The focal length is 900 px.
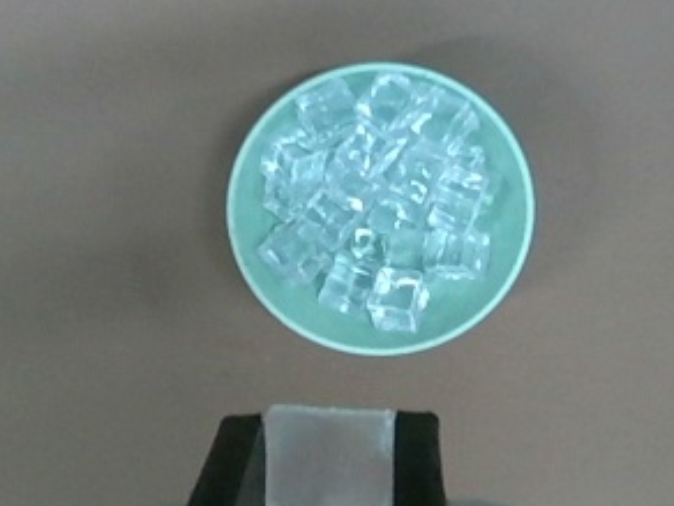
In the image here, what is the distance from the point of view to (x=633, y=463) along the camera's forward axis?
1.603ft

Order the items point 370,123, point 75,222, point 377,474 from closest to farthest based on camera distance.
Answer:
point 377,474 < point 370,123 < point 75,222

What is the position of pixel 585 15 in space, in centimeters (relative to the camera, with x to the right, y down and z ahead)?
(11.6, -11.1, 40.3)

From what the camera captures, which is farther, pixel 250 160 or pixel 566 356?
pixel 566 356

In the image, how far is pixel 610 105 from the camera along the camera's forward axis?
1.372 feet

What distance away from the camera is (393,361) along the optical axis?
0.473m

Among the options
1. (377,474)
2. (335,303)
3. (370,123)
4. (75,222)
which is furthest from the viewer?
(75,222)

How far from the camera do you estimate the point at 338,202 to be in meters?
0.409

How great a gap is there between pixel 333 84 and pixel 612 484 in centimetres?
27.2

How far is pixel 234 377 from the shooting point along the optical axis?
18.89 inches

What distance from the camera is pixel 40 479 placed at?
0.507m

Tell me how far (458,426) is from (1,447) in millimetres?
243

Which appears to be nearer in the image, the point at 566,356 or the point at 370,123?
the point at 370,123

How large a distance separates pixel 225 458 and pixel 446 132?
266 mm

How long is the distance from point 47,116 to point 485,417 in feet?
0.887

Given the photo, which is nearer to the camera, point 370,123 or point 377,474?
point 377,474

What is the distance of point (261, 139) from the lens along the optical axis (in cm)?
39.1

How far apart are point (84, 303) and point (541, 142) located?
0.244 meters

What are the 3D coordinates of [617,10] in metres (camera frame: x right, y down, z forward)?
(0.132, -0.113, 0.402)

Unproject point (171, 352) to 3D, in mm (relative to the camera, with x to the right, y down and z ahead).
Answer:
(-84, 50, 476)

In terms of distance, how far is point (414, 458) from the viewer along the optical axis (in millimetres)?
145

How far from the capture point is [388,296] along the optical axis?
0.420m

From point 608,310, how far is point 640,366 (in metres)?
0.037
